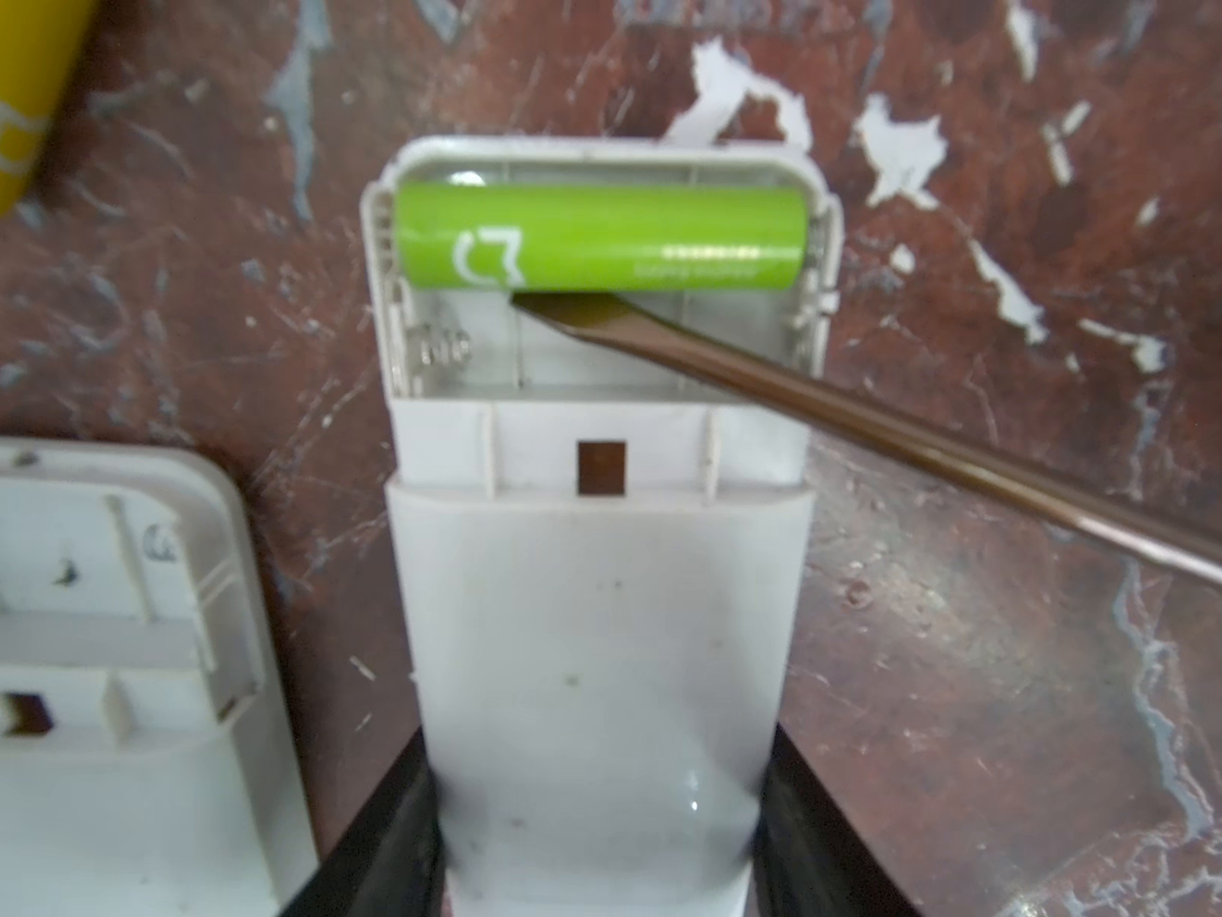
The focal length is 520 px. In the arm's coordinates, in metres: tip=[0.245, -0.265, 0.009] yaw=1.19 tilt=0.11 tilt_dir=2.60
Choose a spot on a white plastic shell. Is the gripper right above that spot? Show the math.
White plastic shell: pixel (86, 769)
Where the gripper would land: (601, 755)
Gap right in the picture: about -0.072 m
Gap up in the picture: about 0.016 m (measured parallel to the ground, though from here the point appears below the landing spot)
Picture right, in the arm's axes = (cos(yaw), sin(yaw)) = (cos(1.19), sin(1.19)) = (0.372, 0.928)
Picture up, in the arm's axes = (-sin(yaw), cos(yaw)) = (-0.928, 0.372)
Move = gap right * picture right + gap up * picture up = -0.072 * (0.372, 0.928) + 0.016 * (-0.928, 0.372) = (-0.042, -0.061) m
Target = tip + move = (0.245, -0.265) + (-0.042, -0.061) = (0.203, -0.326) m
Length of the move = sqrt((-0.042)^2 + (-0.061)^2) = 0.074 m
Lined up (within 0.02 m)? 0.074 >= 0.02, so no
